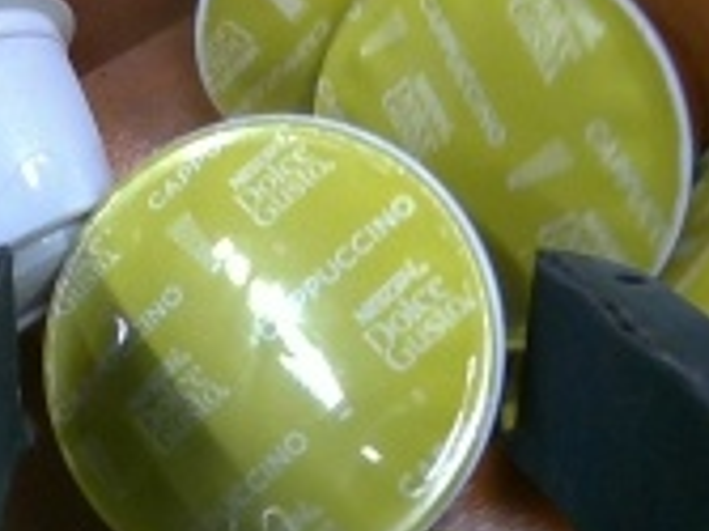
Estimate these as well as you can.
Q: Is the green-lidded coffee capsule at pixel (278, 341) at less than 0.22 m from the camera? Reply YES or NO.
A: YES.
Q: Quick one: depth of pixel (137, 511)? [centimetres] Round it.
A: 10
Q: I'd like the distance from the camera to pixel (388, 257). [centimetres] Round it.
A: 10
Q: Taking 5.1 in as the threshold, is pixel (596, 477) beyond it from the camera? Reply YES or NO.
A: NO.
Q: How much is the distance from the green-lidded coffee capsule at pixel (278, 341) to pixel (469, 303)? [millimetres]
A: 20
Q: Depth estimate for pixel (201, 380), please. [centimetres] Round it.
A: 10
